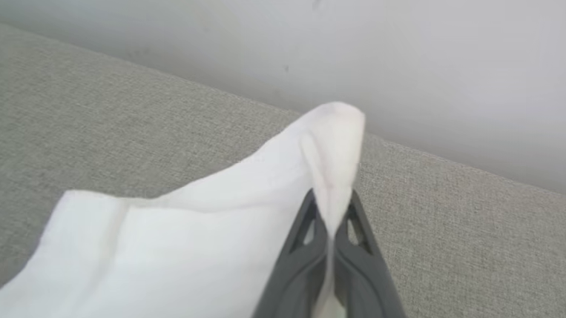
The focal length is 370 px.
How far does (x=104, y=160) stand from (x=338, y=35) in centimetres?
22.5

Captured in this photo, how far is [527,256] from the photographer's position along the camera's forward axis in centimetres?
21.5

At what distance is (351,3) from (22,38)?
0.259m

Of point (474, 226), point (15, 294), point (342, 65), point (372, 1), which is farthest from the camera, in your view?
point (342, 65)

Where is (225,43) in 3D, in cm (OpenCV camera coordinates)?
(-6.3, -12.7, 40.9)

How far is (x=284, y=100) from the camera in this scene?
1.475ft

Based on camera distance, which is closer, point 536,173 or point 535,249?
point 535,249

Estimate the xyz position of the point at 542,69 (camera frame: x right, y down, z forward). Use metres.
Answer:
(0.220, -0.076, 0.281)

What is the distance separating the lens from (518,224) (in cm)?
22.8

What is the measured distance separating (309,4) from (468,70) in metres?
0.157

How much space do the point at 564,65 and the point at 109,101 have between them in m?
0.351

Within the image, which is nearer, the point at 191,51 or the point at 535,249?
the point at 535,249

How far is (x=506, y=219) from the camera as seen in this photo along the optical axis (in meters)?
0.230

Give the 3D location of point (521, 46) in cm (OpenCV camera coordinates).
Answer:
(19.5, -9.3, 27.3)

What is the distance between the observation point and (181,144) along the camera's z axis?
243 millimetres

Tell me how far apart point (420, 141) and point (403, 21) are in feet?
0.528

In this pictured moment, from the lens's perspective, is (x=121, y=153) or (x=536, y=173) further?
(x=536, y=173)

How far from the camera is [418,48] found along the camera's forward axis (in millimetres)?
315

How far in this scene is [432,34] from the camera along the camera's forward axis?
0.299m

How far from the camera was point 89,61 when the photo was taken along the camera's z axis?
285mm

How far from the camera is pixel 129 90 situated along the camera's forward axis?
270 millimetres

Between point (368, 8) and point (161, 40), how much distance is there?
0.258 m

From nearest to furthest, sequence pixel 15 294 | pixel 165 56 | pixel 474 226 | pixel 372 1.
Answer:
pixel 15 294
pixel 474 226
pixel 372 1
pixel 165 56
